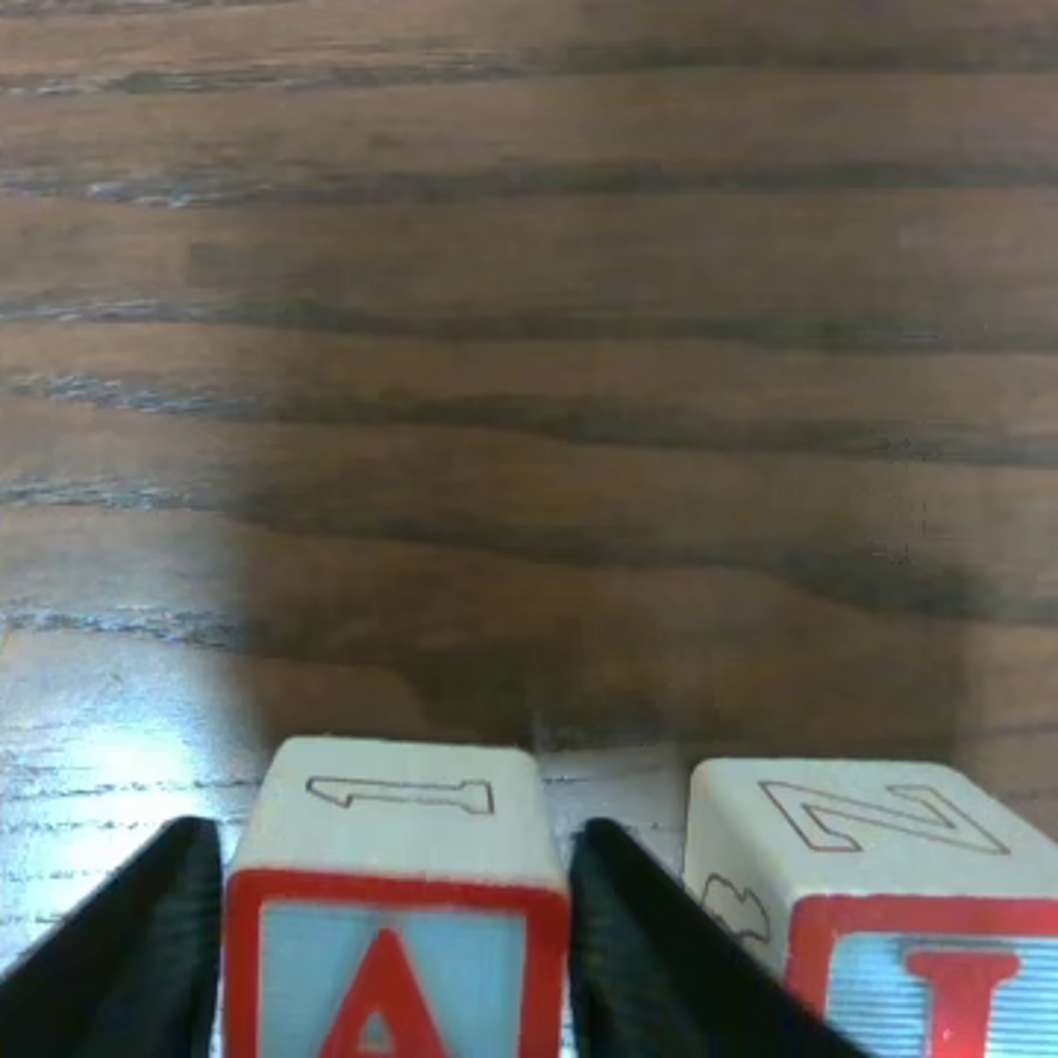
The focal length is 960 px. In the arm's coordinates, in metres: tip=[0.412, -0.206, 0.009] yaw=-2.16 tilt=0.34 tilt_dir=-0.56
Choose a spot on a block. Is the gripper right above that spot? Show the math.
Block: pixel (395, 897)
Going straight down, the gripper lands at: (377, 868)
Gap right in the picture ≈ 0.002 m
Gap up in the picture ≈ 0.006 m (measured parallel to the ground, though from here the point appears below the landing spot)
Picture right, in the arm's axes = (cos(yaw), sin(yaw)) = (cos(-2.16), sin(-2.16)) = (-0.556, -0.831)
Picture up, in the arm's axes = (-sin(yaw), cos(yaw)) = (0.831, -0.556)
Move = gap right × picture right + gap up × picture up = 0.002 × (-0.556, -0.831) + 0.006 × (0.831, -0.556) = (0.004, -0.005) m
Goal = tip + move = (0.412, -0.206) + (0.004, -0.005) = (0.416, -0.211) m
Length of the move = √(0.004² + (-0.005)²) = 0.006 m
Lined up (within 0.02 m)? 0.006 < 0.02, so yes
